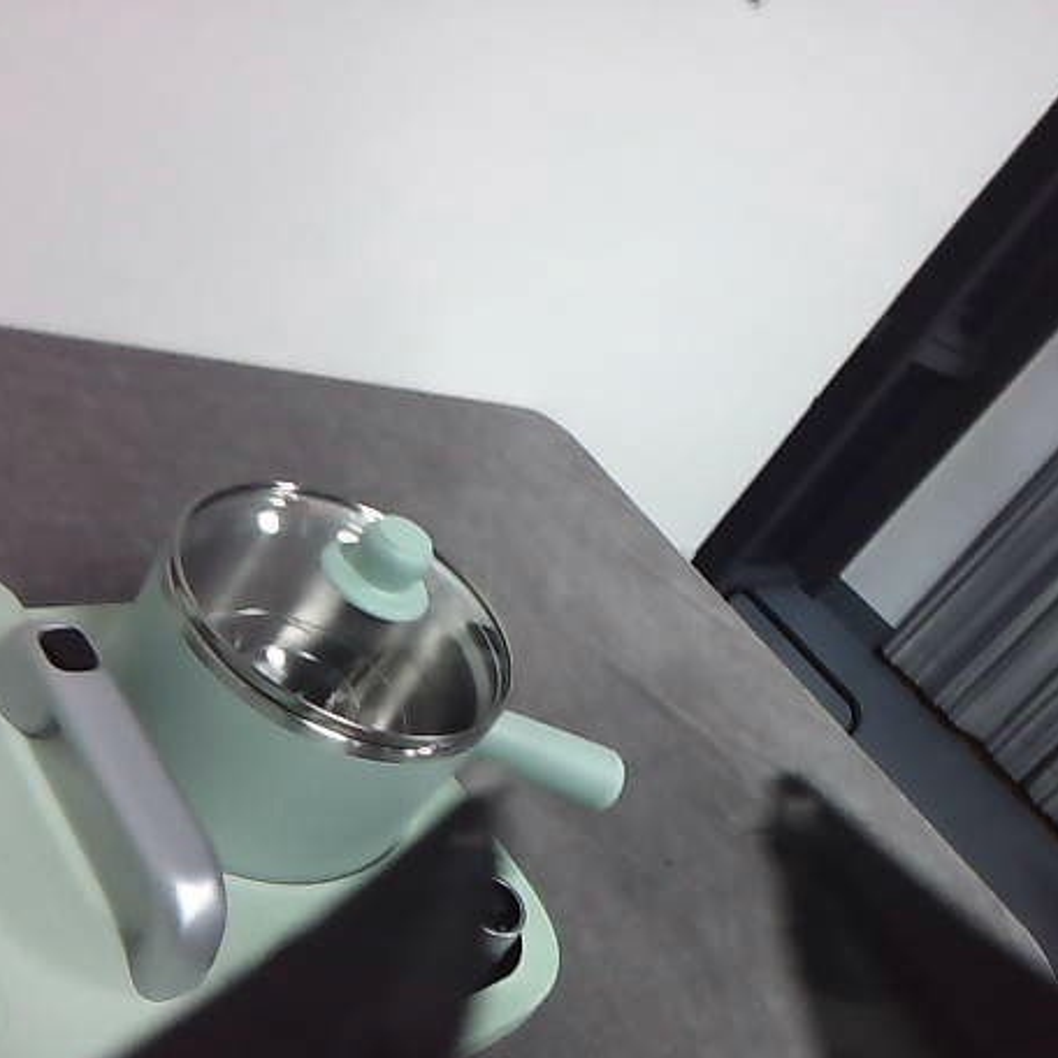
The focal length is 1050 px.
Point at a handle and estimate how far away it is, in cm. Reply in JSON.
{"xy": [47, 683], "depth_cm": 36.0}
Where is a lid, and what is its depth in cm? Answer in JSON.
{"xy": [321, 602], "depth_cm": 43.7}
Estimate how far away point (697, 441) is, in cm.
154.3
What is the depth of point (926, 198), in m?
1.46
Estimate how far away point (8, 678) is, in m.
0.38
